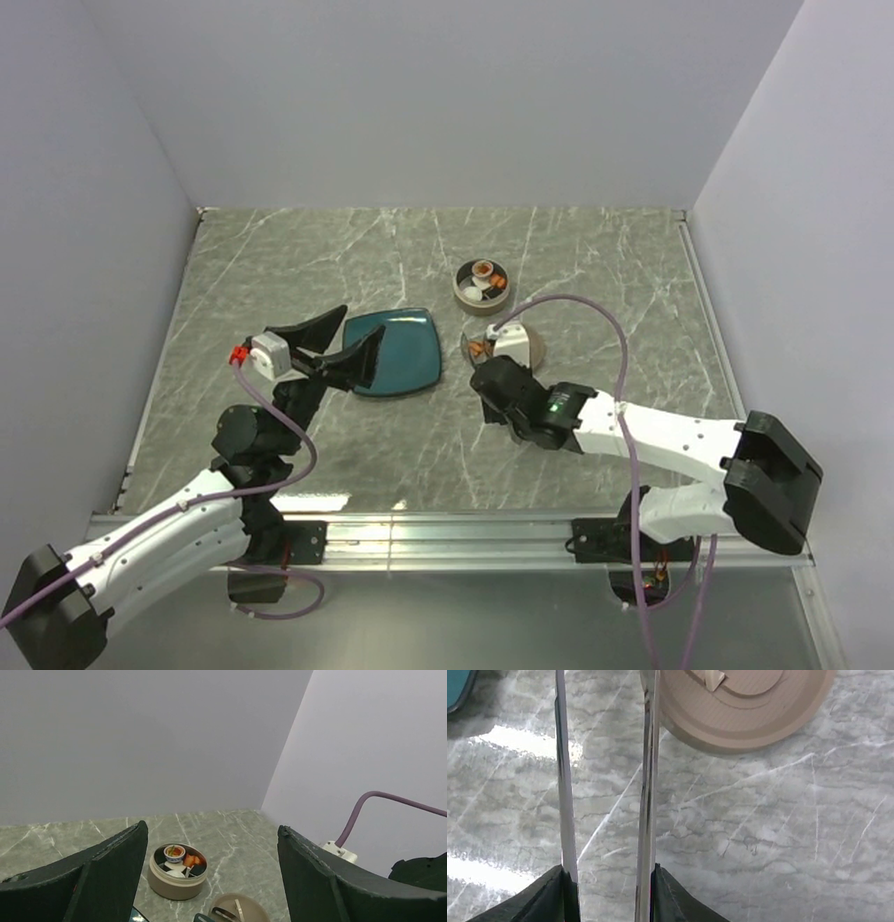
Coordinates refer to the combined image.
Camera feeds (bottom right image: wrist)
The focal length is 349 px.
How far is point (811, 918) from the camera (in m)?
0.229
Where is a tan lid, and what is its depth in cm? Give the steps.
Location: (756, 683)
Opposite edges: (659, 687), (830, 687)
Size in pixels = 830 − 659 = 171 px
Physical size ≈ 10.5 cm
Depth = focal length × physical size ÷ size in pixels = 349 × 10.5 ÷ 171 = 21.4 cm
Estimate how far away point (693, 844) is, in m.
0.226
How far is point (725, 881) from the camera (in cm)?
22.7
